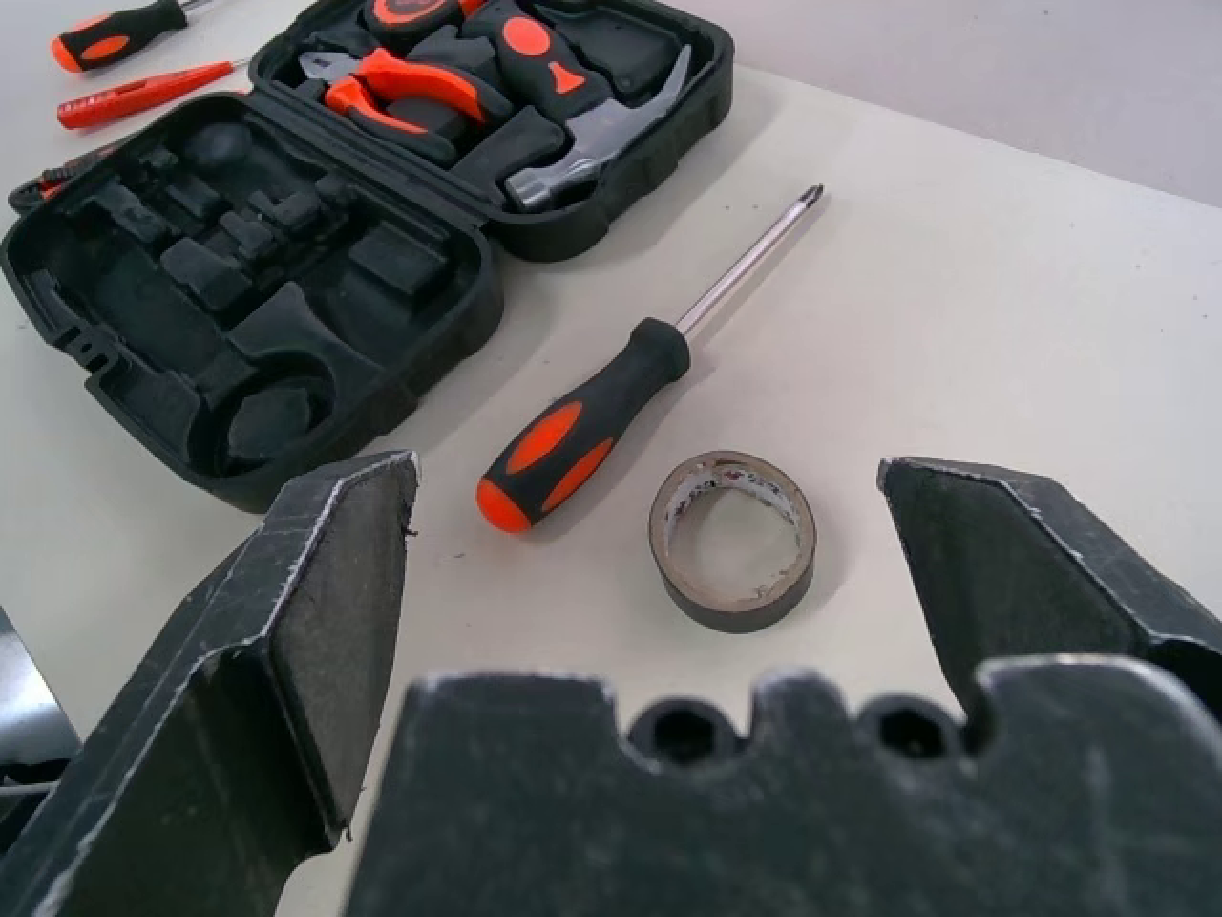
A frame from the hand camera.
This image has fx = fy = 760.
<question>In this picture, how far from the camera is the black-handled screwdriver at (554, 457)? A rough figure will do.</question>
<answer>Approximately 24 centimeters.</answer>
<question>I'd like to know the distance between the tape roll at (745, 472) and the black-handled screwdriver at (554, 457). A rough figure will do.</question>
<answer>Approximately 6 centimeters.</answer>
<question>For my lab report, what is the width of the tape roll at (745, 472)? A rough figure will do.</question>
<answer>Approximately 5 centimeters.</answer>
